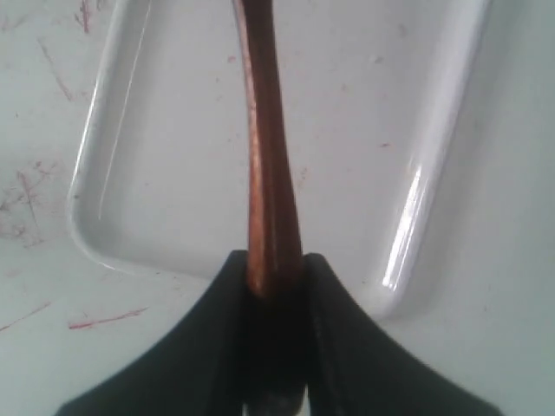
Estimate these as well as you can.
Point (509, 146) has a depth from the camera of 26 cm.
Point (228, 178) has a depth from the camera of 25 cm.
Point (434, 334) has a depth from the camera of 26 cm.
Point (513, 306) has a depth from the camera of 26 cm.
Point (189, 237) has a depth from the camera of 25 cm.
Point (393, 46) has a depth from the camera of 25 cm.
In the real scene, point (228, 178) and point (189, 237) are separated by 4 cm, point to point.
From where the picture was taken, point (322, 323) is about 8 cm away.
